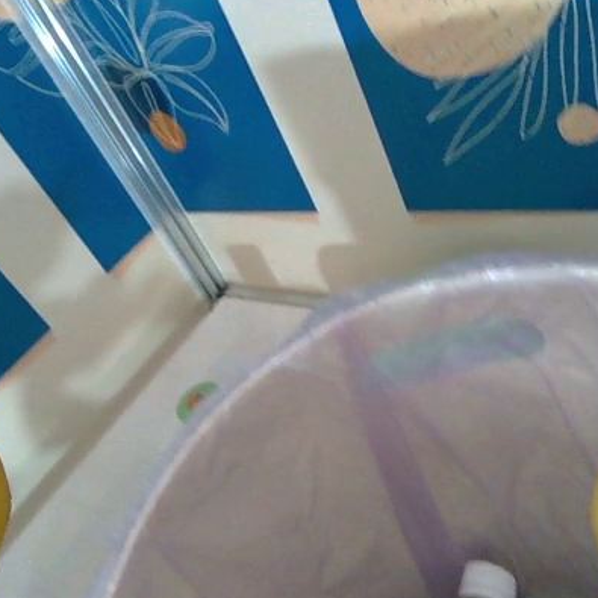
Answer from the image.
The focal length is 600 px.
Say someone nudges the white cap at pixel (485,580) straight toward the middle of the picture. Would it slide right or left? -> left
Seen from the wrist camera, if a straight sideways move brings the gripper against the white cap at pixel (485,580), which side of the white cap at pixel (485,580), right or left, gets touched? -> left
